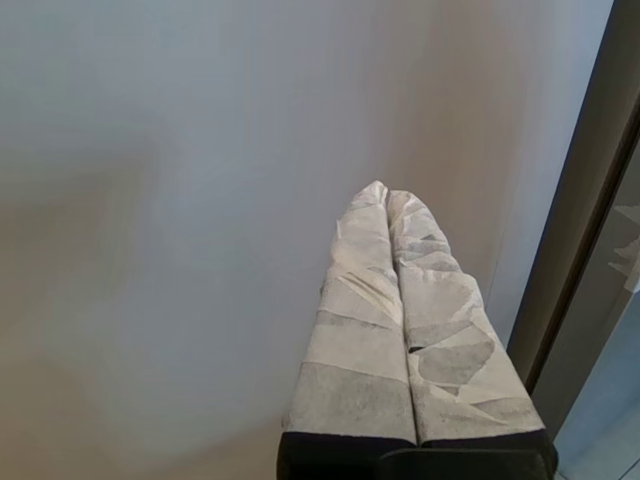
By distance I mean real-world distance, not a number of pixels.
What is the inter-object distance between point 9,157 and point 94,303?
3.27 inches

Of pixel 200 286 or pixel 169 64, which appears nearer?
pixel 169 64

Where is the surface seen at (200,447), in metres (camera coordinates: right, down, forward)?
(-0.085, 0.148, 0.365)

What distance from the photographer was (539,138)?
1.301ft

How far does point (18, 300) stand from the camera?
0.221 meters

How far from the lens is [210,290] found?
0.927 feet

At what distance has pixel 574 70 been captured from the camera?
1.220 ft

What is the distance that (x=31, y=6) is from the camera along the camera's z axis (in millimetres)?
166

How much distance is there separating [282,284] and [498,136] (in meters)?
0.189

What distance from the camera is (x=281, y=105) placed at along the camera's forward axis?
240mm

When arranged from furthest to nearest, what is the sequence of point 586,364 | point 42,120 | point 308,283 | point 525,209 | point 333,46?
point 586,364, point 525,209, point 308,283, point 333,46, point 42,120

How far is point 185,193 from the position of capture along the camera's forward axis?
23.8 cm

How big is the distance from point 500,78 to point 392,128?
0.297 feet

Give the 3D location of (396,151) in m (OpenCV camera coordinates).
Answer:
(0.046, -0.054, 0.305)

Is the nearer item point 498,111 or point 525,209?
point 498,111

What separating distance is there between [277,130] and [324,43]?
46 millimetres

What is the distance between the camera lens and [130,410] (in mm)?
301

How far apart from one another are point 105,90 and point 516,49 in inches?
9.79

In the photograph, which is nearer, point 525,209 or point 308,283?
point 308,283

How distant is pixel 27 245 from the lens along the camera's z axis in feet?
0.689

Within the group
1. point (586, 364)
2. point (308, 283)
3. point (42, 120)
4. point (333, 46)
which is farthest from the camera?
point (586, 364)

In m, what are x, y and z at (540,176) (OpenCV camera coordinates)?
(0.192, -0.055, 0.432)

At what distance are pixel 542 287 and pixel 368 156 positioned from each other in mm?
381
